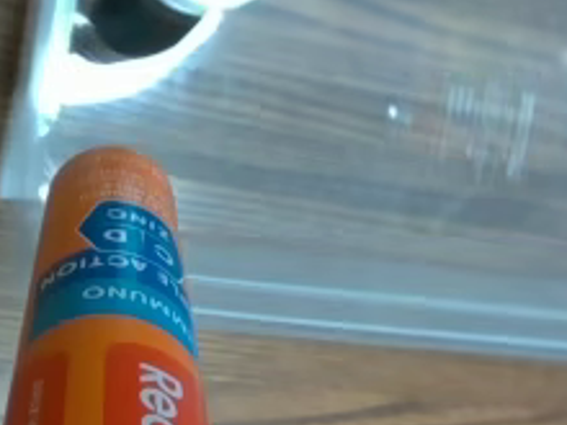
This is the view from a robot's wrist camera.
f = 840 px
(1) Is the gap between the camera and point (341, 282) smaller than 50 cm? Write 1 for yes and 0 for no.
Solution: 1
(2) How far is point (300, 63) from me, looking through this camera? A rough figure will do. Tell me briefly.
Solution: In this image, the depth of point (300, 63) is roughly 34 cm.
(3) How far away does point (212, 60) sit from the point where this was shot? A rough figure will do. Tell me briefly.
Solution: The distance between the lens and point (212, 60) is 32 cm.
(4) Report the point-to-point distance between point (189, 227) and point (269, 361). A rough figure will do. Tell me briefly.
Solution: Point (189, 227) and point (269, 361) sit about 7 cm from each other.
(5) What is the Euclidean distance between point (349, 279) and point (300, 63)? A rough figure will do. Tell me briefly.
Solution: The distance from point (349, 279) to point (300, 63) is 9 cm.
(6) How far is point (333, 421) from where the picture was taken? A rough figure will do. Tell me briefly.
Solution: Point (333, 421) sits 37 cm from the camera.
